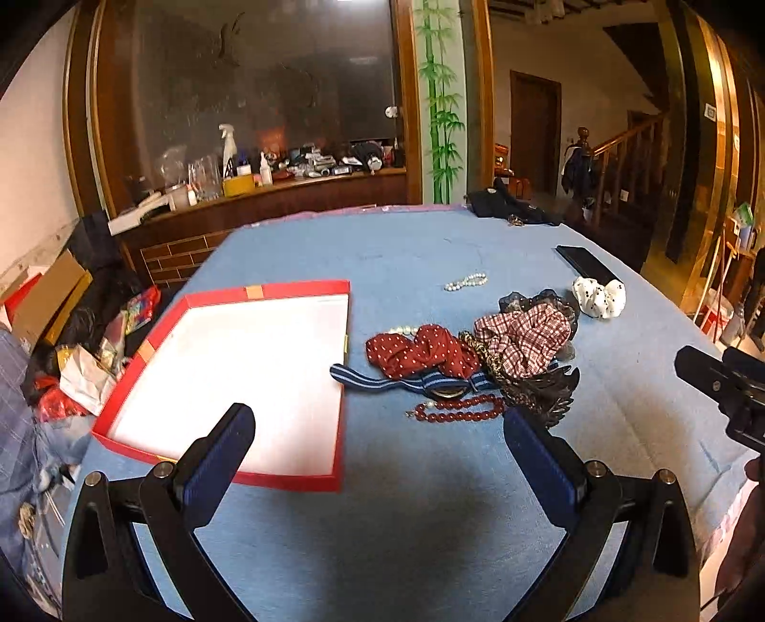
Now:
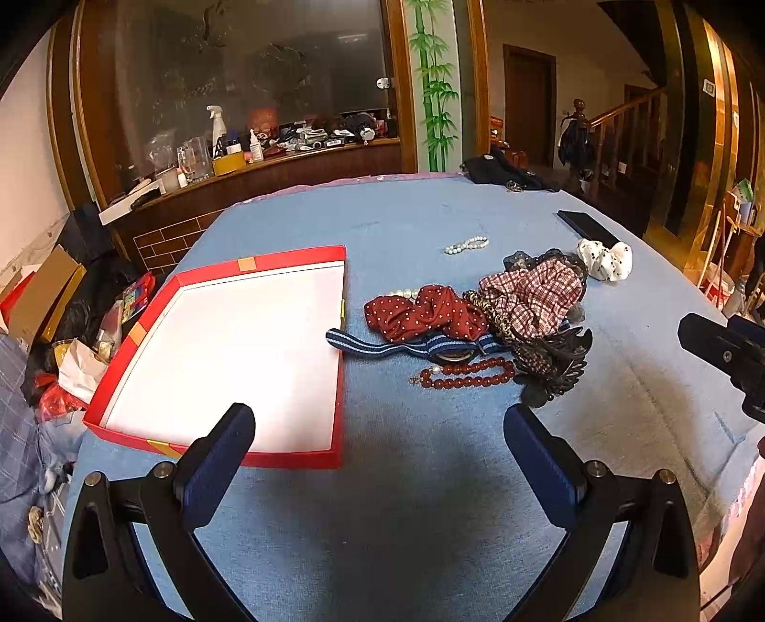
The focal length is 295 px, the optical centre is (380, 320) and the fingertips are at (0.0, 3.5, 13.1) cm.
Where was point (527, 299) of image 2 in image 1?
[518, 340]
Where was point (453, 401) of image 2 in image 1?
[446, 434]
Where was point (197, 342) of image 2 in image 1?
[205, 365]
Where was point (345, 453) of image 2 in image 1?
[345, 478]
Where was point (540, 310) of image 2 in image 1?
[530, 352]
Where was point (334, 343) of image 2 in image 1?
[337, 377]
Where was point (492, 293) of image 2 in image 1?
[486, 333]
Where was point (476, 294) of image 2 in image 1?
[470, 335]
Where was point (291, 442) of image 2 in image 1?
[293, 466]
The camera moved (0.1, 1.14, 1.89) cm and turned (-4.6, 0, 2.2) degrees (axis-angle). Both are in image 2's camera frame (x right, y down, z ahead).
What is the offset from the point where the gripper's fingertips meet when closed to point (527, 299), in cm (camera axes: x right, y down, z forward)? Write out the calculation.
Match in image 1: (518, 340)
Lens distortion: too large to triangulate
Estimated depth ≈ 21.7 cm
Right of the camera ≈ 11.9 cm
Down from the camera ≈ -1.7 cm
Offset = (right, down, depth) - fingertips = (11.9, -1.7, 21.7) - (0.0, 3.5, 13.1) = (11.9, -5.2, 8.6) cm
Would the fingertips close on that exact spot? no
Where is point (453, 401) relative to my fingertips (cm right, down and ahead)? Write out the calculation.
Match in image 1: (446, 434)
Lens distortion: small
With the camera's turn undone = (446, 434) rotated by (4.6, 0, -2.2) degrees = (448, 405)
Shift in x = 448 - 453 = -5 px, too small to triangulate
Estimated depth ≈ 21.3 cm
Right of the camera ≈ 5.6 cm
Down from the camera ≈ 6.2 cm
Offset = (right, down, depth) - fingertips = (5.6, 6.2, 21.3) - (0.0, 3.5, 13.1) = (5.6, 2.7, 8.2) cm
Would the fingertips close on that exact spot? no
